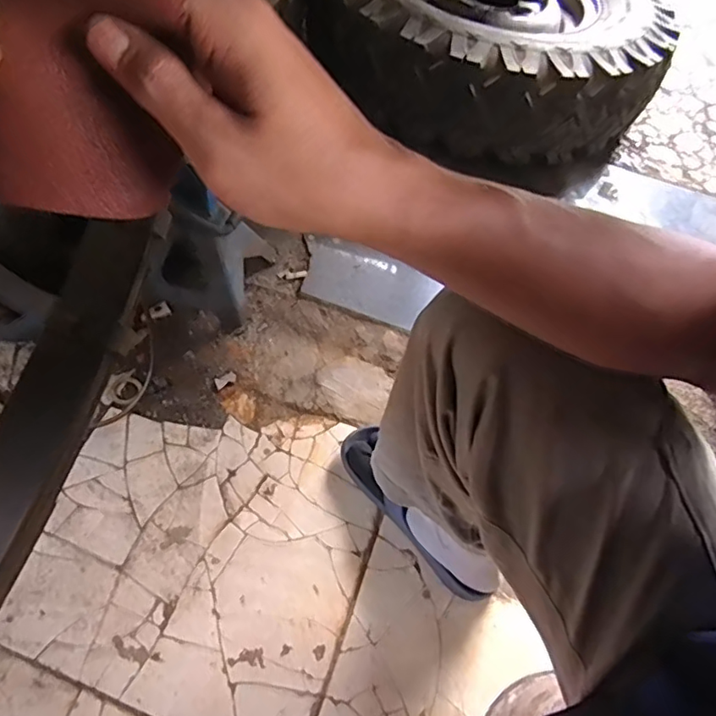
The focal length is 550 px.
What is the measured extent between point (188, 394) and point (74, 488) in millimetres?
191

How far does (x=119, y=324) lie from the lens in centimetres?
50.0

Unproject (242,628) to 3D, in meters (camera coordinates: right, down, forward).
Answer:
(-0.134, 0.312, 0.637)

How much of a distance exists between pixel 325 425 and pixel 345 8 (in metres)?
0.790

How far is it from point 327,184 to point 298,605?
1.911ft

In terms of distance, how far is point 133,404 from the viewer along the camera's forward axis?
0.770 m

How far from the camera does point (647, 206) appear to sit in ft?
3.762

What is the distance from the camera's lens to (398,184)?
0.699ft

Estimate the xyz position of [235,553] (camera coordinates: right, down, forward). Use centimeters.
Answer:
(-15.2, 24.1, 68.0)

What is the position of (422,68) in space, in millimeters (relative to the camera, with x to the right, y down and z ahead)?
(116, -525, 1003)

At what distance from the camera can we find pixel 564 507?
0.352 metres

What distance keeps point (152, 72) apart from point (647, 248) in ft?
0.762

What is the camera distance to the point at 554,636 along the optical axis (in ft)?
1.419

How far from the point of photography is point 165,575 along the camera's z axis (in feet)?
2.154

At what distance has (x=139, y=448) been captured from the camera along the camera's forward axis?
0.735m

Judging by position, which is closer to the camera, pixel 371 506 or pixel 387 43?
pixel 371 506

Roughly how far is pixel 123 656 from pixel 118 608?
5.1 centimetres

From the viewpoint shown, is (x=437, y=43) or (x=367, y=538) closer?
(x=367, y=538)

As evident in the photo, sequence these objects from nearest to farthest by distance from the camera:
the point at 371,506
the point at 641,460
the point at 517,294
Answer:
the point at 517,294, the point at 641,460, the point at 371,506

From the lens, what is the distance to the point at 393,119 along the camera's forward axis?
108.6cm

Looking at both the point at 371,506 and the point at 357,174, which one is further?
the point at 371,506

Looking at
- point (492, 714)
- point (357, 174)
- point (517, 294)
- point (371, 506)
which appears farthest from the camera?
point (371, 506)

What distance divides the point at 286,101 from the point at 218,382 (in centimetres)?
66.8
